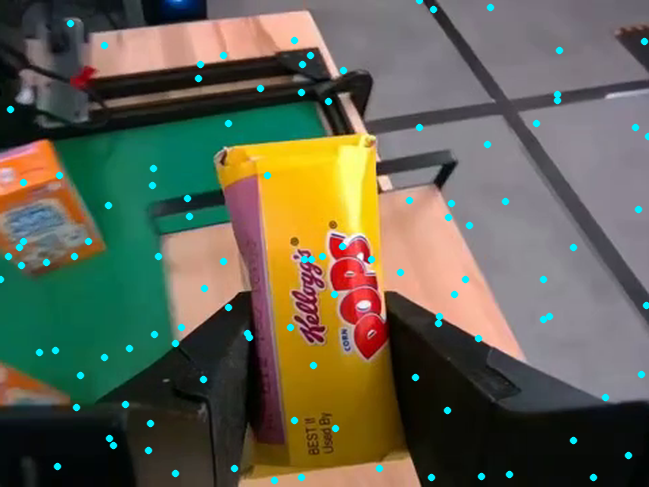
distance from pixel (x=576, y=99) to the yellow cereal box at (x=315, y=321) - 2208 mm.
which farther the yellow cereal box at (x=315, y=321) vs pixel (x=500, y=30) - Pixel (x=500, y=30).
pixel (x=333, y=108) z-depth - 545 mm.
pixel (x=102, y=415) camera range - 34 mm.
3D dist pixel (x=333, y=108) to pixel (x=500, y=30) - 1949 mm.
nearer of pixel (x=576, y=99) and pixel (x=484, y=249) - Pixel (x=484, y=249).
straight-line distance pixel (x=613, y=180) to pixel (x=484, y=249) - 648 mm.
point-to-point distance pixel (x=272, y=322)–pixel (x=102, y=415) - 55 mm.
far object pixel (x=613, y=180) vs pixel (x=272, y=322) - Pixel (x=613, y=180).
